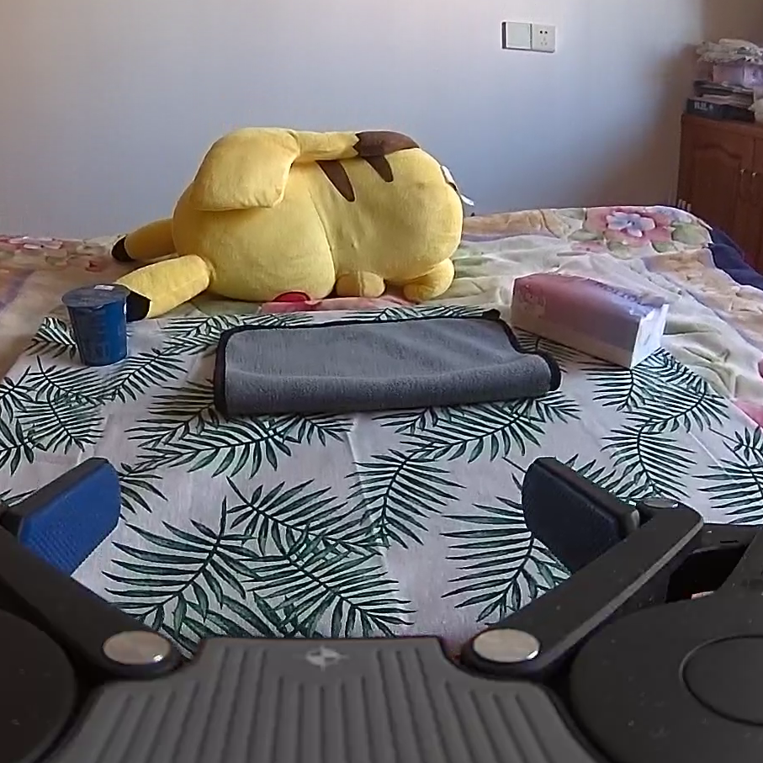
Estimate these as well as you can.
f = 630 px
How far does the blue cup at 98,325 lie from the point of view of this shot in m? Reply in plain English. The camera sees the blue cup at 98,325 at a depth of 0.580 m.
Let me know the depth of the tissue pack at 594,317. Give it in m. Reply in plain English. The depth of the tissue pack at 594,317 is 0.600 m.
How far does the blue cup at 98,325 extend at its longest in m? Reply in plain English. At its longest, the blue cup at 98,325 measures roughly 0.080 m.
I need to know which is nearer the camera, the leaf-print cloth at 236,494 or the yellow plush toy at 320,225. Reply in plain English. In this photo, of the leaf-print cloth at 236,494 and the yellow plush toy at 320,225, the one closer to the camera is the leaf-print cloth.
